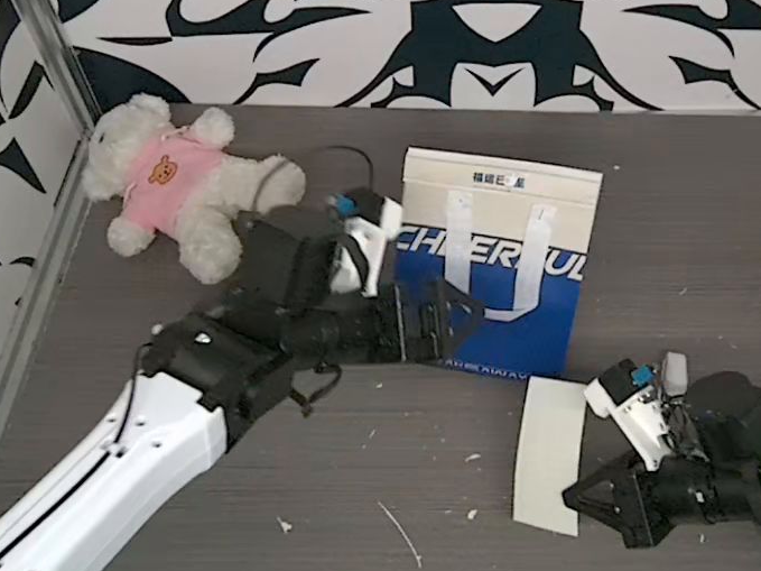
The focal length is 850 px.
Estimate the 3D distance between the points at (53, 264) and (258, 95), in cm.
36.1
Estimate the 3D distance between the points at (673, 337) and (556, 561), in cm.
29.8
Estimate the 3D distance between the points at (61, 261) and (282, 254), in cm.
66.1
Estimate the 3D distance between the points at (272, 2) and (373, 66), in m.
0.17
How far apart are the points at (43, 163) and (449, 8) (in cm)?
57.6
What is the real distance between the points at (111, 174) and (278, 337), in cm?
58.1
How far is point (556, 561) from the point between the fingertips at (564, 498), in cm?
9.9
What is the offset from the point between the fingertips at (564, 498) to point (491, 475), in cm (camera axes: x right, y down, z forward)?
-6.3, 1.5, 11.6
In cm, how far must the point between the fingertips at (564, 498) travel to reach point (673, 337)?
29.0
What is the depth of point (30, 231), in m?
1.15
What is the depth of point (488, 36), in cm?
116.5
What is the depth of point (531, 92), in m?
1.25
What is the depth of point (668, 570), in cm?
83.7
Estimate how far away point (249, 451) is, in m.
0.92
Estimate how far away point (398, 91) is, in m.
1.24
